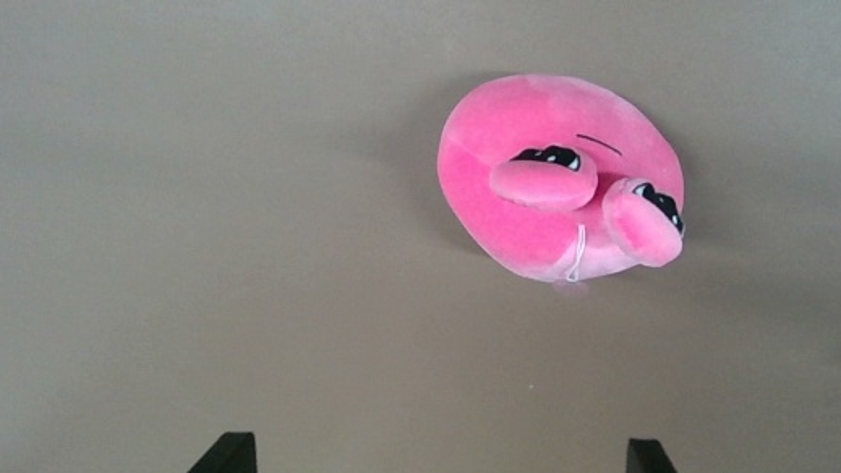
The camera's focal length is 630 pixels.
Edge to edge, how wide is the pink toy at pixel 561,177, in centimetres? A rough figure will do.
18 centimetres
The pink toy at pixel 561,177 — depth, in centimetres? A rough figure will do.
36 centimetres
